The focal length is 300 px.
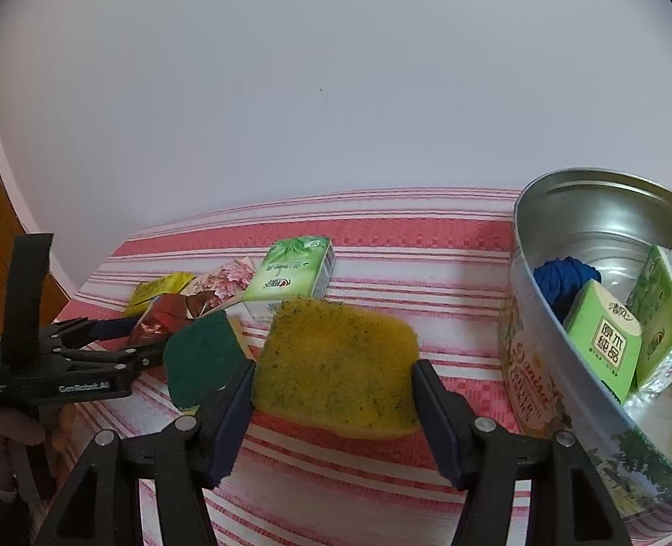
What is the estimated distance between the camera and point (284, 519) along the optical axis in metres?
0.110

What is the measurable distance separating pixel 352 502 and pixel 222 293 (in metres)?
0.207

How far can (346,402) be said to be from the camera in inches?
3.85

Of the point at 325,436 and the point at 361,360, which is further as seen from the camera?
the point at 325,436

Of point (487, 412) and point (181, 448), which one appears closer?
point (181, 448)

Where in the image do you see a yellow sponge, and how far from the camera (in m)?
(337, 366), 0.104 m

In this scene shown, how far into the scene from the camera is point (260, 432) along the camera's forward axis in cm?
15.6

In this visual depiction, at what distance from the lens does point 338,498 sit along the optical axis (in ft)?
0.379

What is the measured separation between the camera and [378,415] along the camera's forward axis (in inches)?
3.78

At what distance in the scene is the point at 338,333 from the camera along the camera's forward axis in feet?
0.364

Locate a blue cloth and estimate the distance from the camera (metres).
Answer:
(566, 280), 0.151 metres

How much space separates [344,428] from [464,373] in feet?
0.324

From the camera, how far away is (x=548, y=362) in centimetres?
9.2

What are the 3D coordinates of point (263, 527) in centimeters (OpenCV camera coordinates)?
(-3.7, 13.2, 10.6)

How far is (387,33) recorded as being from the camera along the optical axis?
0.234m

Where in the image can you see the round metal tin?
(585, 227)

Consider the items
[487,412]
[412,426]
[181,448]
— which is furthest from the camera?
[487,412]

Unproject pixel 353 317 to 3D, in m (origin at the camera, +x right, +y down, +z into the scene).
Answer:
(0.007, 0.017, 0.115)

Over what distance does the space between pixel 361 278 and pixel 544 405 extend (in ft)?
0.575

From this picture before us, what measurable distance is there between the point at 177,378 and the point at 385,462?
13.9 cm
